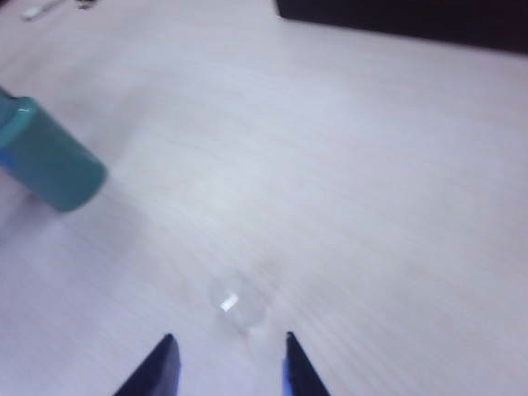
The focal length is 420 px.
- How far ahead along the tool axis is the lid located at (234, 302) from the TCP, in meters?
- Approximately 0.089 meters.
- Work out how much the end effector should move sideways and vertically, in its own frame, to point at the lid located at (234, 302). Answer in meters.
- Left 0.013 meters, down 0.088 meters.
